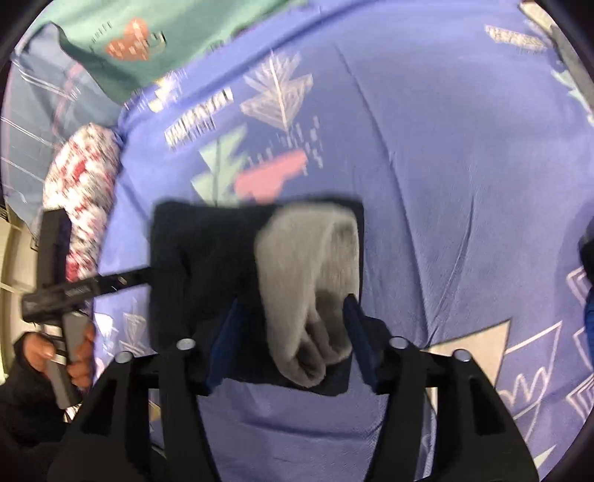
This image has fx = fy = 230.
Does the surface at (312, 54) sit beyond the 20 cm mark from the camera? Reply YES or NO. YES
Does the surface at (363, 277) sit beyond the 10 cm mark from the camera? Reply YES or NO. YES
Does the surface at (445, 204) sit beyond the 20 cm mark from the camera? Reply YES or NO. NO
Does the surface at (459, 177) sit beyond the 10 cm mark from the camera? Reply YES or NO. YES
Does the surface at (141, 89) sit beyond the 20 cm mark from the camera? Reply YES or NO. YES
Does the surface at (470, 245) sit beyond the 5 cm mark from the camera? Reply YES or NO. YES
